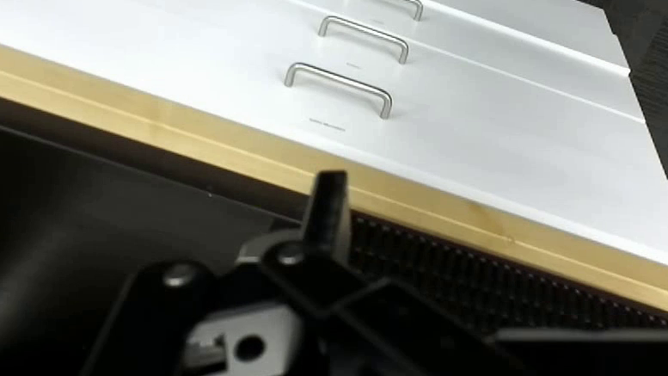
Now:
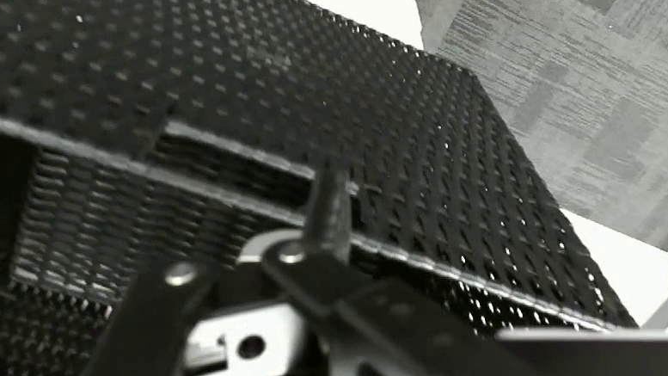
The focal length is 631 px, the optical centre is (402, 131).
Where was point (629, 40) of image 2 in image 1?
out of view
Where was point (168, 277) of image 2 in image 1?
on the gripper
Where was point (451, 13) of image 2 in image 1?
[651, 32]
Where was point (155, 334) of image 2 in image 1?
on the gripper
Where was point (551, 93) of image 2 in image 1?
out of view
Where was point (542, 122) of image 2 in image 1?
out of view
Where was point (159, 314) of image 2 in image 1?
on the gripper
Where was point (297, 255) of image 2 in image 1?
on the gripper
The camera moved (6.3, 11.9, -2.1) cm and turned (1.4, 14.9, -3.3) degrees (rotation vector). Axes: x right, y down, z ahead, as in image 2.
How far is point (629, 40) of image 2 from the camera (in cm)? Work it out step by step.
Match in image 1: out of view, so can't triangulate
Depth by eye: about 153.5 cm
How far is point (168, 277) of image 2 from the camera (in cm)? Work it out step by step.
Match in image 1: it moves with the camera, so can't triangulate
Depth by eye: about 10.5 cm
